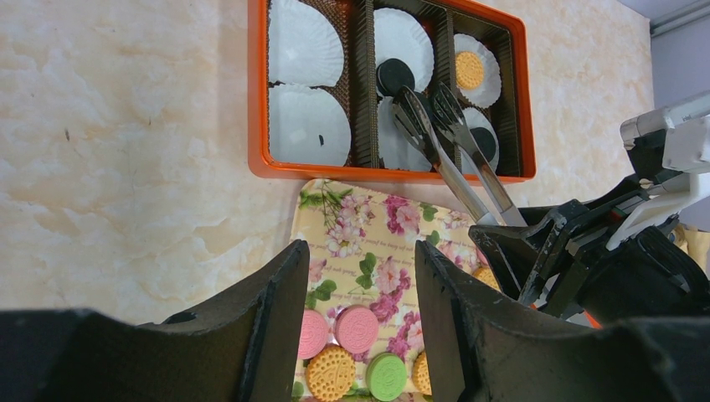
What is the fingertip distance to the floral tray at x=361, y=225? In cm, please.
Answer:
22.6cm from the fingertips.
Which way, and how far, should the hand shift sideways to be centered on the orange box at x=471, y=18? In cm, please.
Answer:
Approximately 13.1cm right.
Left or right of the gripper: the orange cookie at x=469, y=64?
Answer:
Right, I think.
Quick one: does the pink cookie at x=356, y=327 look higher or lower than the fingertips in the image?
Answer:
In the image, the pink cookie at x=356, y=327 appears lower than the fingertips.
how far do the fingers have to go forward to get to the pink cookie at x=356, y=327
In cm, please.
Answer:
5.3cm more.
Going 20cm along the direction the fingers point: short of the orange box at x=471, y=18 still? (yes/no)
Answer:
Yes
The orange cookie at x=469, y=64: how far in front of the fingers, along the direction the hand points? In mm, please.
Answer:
Close to 342mm.
